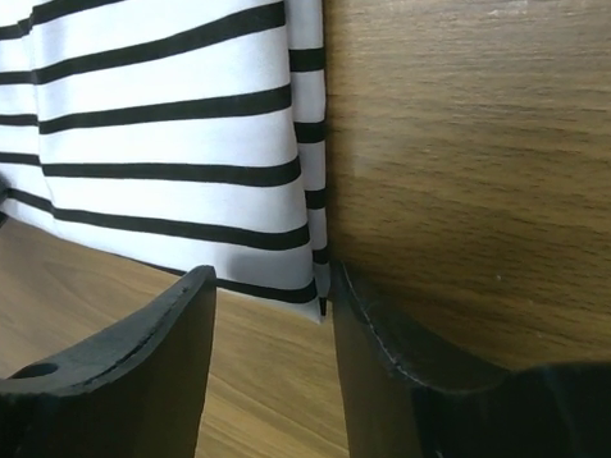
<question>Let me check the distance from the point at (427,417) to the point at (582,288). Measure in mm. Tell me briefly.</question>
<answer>Around 80 millimetres.</answer>
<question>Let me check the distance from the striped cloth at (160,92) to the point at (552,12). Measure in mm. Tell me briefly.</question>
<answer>Around 103 millimetres.</answer>
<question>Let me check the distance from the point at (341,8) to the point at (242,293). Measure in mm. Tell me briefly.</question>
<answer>Around 87 millimetres.</answer>
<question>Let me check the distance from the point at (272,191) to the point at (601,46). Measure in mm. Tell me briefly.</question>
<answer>Around 79 millimetres.</answer>
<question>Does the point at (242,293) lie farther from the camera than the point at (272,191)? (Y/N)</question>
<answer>Y</answer>
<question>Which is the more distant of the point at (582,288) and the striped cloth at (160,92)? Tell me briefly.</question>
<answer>The striped cloth at (160,92) lies farther out.</answer>
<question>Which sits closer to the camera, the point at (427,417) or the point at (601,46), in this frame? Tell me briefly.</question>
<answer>The point at (427,417) is closest.</answer>
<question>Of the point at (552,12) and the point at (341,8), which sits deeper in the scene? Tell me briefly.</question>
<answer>The point at (341,8) is more distant.</answer>
